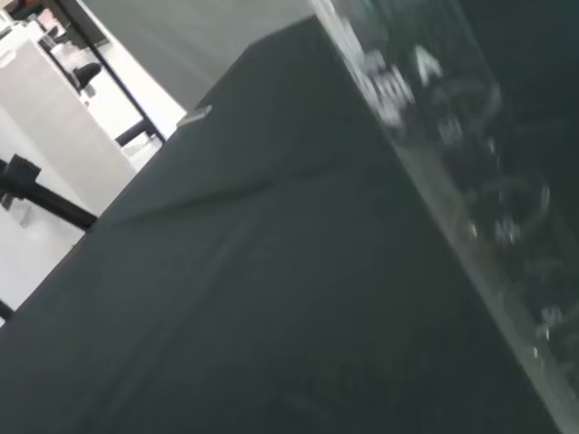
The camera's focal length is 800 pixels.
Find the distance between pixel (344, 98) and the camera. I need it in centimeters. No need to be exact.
69 centimeters

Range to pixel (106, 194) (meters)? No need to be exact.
3.00 meters

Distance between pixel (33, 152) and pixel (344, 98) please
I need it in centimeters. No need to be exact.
232 centimeters

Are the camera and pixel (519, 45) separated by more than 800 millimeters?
no

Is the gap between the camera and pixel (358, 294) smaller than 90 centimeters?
yes

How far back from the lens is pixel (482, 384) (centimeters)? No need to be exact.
34 centimeters

